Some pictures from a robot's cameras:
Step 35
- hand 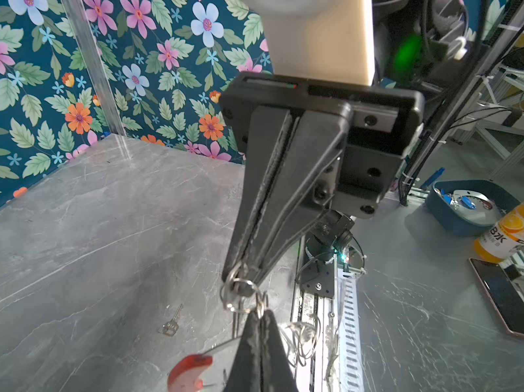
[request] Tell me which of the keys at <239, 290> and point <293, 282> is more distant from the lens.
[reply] point <293, 282>
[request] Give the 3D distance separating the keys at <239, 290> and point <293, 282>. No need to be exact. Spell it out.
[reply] forty-one centimetres
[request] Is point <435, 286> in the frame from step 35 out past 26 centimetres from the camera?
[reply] yes
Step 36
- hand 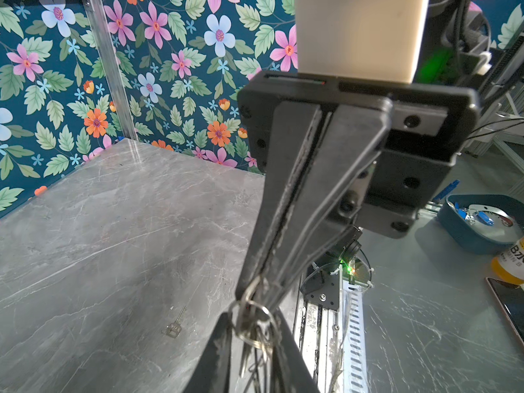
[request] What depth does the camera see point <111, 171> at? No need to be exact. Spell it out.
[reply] sixty-five centimetres
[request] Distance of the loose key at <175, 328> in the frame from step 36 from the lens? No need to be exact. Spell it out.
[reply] thirty-nine centimetres
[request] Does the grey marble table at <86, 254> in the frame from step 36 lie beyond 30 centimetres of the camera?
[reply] yes
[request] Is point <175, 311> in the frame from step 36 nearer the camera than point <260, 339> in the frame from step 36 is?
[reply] no
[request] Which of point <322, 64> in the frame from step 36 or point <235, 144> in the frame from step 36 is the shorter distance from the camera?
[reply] point <322, 64> in the frame from step 36
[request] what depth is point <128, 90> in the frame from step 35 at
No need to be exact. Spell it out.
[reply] seventy-three centimetres
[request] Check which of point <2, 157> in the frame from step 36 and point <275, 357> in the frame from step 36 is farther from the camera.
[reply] point <2, 157> in the frame from step 36
